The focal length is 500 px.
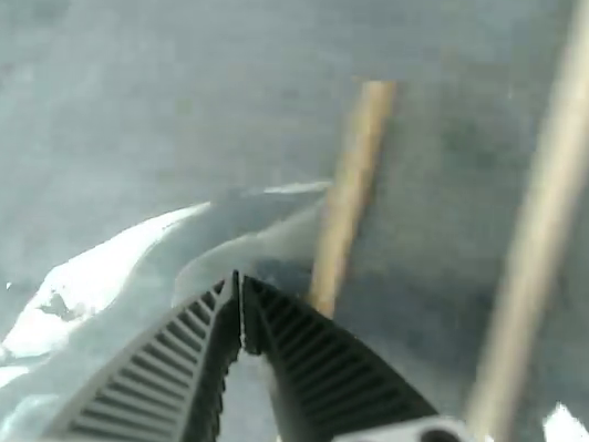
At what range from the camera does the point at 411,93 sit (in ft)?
0.367

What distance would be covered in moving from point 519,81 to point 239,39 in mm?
62

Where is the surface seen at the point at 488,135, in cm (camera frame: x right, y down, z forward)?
(4.2, -1.9, 11.1)

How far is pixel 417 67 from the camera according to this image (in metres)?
0.110

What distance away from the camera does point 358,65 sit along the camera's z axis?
0.112m

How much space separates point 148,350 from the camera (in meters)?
0.097

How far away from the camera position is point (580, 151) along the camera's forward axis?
109 mm

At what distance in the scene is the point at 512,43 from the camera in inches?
4.15

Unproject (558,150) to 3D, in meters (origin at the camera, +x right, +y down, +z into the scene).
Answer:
(0.056, -0.015, 0.110)

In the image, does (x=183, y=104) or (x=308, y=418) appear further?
(x=183, y=104)

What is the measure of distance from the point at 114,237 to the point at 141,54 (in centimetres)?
4.9

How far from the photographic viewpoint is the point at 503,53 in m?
0.106

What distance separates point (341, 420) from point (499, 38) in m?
0.081

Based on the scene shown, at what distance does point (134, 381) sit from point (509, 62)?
97mm

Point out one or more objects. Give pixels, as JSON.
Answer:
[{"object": "mat", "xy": [93, 72]}]

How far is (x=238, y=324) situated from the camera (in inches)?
4.88
